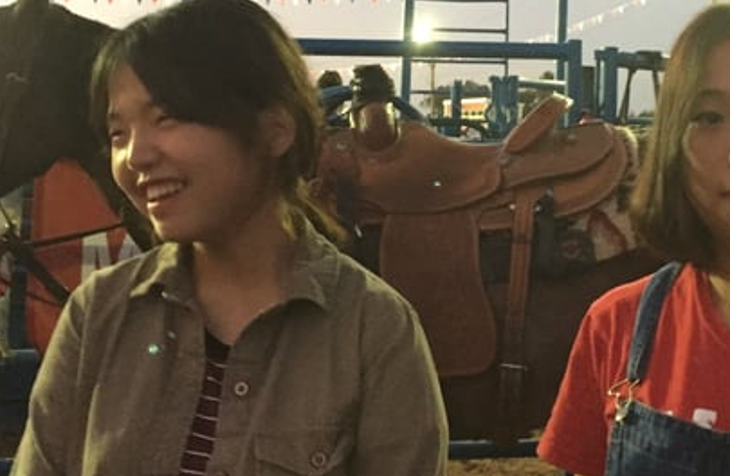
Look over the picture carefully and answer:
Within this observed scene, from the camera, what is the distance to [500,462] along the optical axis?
5526 mm

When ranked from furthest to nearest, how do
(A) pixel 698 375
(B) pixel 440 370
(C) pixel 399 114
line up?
(C) pixel 399 114 > (B) pixel 440 370 > (A) pixel 698 375

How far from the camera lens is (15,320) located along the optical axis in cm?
295

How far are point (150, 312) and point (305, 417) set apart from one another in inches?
9.8

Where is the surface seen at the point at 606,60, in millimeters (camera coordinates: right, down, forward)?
(711, -523, 2815)

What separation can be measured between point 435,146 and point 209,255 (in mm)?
1456

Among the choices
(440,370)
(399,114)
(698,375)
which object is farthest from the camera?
(399,114)

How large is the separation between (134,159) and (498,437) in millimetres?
1646

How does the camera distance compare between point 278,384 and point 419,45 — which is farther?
point 419,45

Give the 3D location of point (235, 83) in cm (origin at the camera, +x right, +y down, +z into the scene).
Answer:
(-16, -19, 120)

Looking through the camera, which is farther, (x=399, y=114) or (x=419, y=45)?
(x=399, y=114)

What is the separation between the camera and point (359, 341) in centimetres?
118

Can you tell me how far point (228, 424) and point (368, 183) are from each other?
1.48 metres

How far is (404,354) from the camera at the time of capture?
1177 millimetres

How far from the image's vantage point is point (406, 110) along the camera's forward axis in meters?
3.11

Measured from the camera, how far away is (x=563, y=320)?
8.49 ft

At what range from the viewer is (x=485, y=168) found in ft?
8.56

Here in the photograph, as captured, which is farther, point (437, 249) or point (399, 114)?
point (399, 114)

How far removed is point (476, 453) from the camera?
2607 millimetres

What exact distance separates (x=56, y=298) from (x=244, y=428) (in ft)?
5.62

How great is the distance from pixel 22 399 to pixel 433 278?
2646 mm

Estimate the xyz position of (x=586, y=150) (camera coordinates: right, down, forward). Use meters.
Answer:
(0.60, -0.24, 2.59)

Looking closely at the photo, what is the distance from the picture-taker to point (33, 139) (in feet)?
8.65
